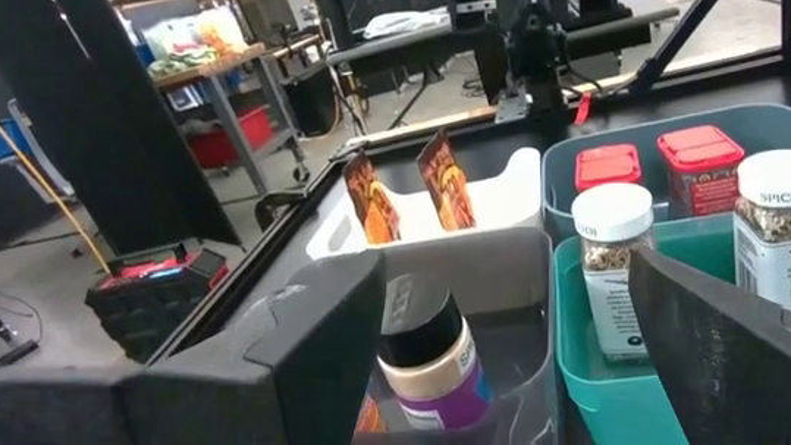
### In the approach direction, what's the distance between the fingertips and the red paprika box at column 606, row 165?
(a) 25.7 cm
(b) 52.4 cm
(a)

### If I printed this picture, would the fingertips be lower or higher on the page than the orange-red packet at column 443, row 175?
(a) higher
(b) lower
(b)

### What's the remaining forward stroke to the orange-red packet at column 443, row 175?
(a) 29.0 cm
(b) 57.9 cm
(a)

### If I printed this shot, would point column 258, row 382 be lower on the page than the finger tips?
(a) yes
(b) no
(a)

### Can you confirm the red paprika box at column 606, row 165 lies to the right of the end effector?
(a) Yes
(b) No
(a)

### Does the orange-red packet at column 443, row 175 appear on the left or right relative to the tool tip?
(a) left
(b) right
(a)

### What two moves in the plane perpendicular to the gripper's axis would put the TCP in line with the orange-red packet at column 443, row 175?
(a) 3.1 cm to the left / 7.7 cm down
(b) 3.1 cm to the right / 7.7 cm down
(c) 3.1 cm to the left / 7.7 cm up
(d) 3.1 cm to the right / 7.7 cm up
(a)

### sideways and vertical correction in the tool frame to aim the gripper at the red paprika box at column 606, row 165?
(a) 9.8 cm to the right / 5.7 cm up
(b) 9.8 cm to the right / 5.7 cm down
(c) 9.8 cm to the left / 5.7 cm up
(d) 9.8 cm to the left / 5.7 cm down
(b)

